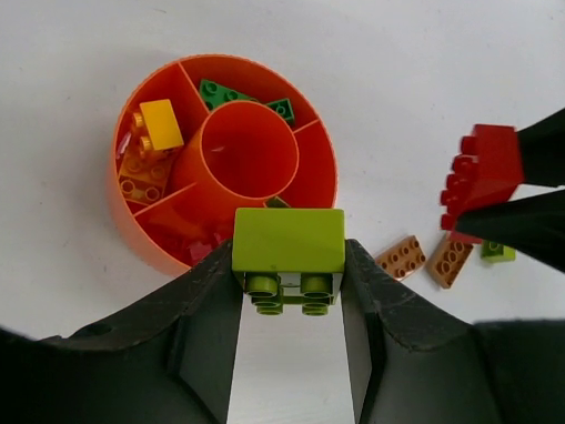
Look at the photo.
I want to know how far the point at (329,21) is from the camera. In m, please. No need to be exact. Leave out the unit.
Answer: 0.46
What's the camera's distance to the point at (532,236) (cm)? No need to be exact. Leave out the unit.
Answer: 20
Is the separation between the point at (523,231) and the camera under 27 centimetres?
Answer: yep
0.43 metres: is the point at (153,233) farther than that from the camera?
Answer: nope
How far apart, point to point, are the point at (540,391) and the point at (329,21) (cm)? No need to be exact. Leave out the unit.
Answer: 48
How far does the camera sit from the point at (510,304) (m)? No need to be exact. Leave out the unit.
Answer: 0.49
